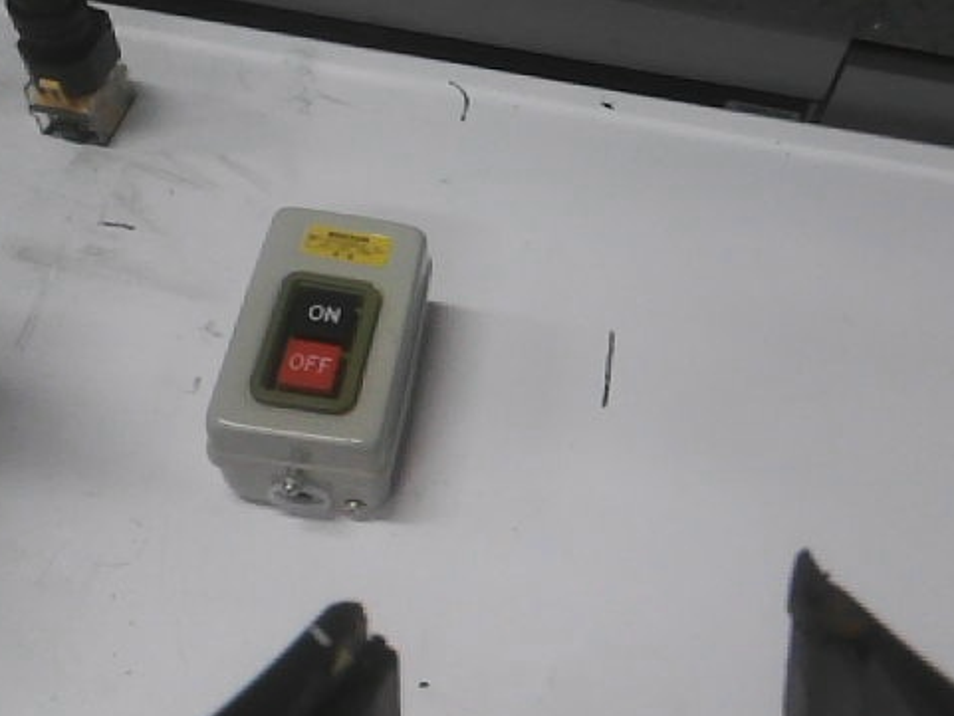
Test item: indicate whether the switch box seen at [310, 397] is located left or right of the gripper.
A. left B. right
A.
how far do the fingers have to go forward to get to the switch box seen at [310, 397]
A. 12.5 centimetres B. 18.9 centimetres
B.
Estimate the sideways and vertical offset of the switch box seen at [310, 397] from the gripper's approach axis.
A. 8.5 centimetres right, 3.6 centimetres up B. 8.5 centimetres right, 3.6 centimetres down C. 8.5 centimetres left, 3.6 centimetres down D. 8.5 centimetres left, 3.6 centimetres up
C.
